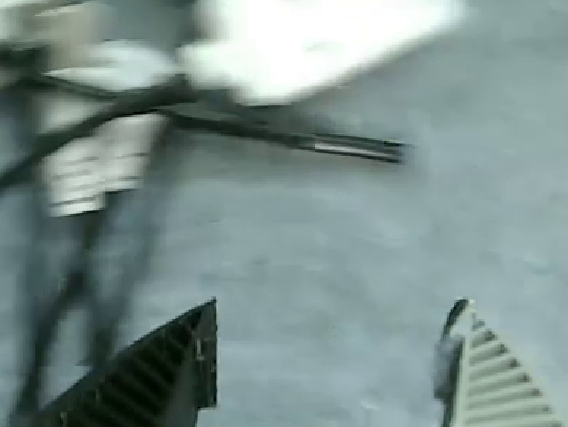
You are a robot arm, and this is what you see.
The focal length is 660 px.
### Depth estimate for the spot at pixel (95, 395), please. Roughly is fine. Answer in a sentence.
The estimated depth of the spot at pixel (95, 395) from the camera is 10 centimeters.

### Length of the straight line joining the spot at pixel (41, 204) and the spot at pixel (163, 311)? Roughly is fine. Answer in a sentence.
The vector from the spot at pixel (41, 204) to the spot at pixel (163, 311) has a length of 5 centimeters.

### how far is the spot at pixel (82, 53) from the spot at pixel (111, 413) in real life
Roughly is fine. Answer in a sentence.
The 3D distance between the spot at pixel (111, 413) and the spot at pixel (82, 53) comes to 10 centimeters.

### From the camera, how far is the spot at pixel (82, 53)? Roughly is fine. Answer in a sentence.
From where the picture was taken, the spot at pixel (82, 53) is about 16 centimeters away.

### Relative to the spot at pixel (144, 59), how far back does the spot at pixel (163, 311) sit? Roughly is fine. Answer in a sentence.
Depth-wise, the spot at pixel (163, 311) exceeds the spot at pixel (144, 59) by 3 centimeters.

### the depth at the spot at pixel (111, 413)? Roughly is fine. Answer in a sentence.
The z-distance from the camera to the spot at pixel (111, 413) is 10 centimeters.

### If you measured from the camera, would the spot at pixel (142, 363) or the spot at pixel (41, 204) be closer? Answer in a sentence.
Of the spot at pixel (41, 204) and the spot at pixel (142, 363), the one nearer the lens is the spot at pixel (142, 363).

